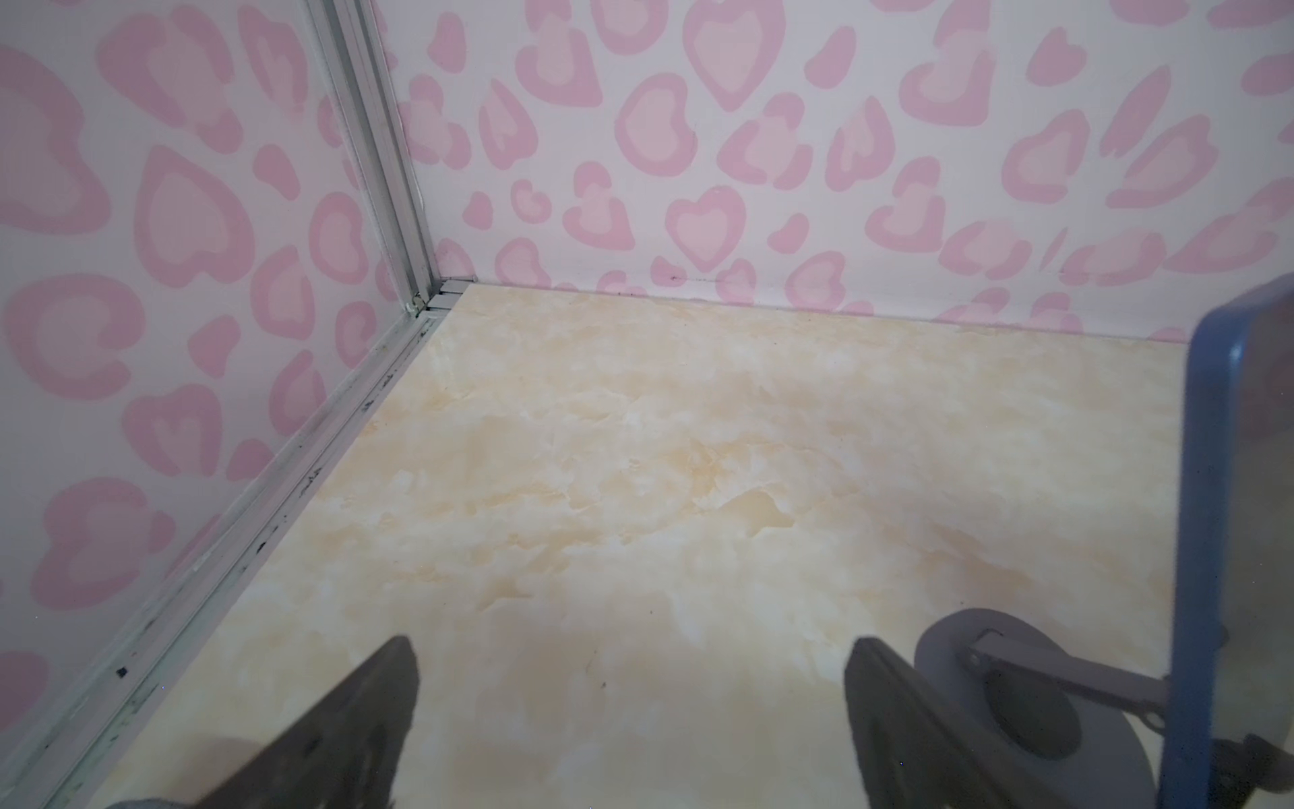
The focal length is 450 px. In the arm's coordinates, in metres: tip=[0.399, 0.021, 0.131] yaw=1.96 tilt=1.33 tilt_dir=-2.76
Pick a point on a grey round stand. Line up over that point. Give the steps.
Grey round stand: pixel (1016, 700)
Going straight down, the gripper lands at: (617, 806)
Offset right in the image ≈ 0.171 m
Offset up in the image ≈ 0.030 m
Image right, in the arm's axes = (cos(yaw), sin(yaw)) = (cos(1.96), sin(1.96)) = (-0.379, 0.925)
Image up, in the arm's axes = (-sin(yaw), cos(yaw)) = (-0.925, -0.379)
Move = offset right × image right + offset up × image up = 0.171 × (-0.379, 0.925) + 0.030 × (-0.925, -0.379) = (-0.093, 0.147) m
Goal = tip + move = (0.399, 0.021) + (-0.093, 0.147) = (0.306, 0.168) m
Length of the move = √((-0.093)² + 0.147²) = 0.174 m
Already lined up (within 0.02 m)? 0.174 ≥ 0.02, so no
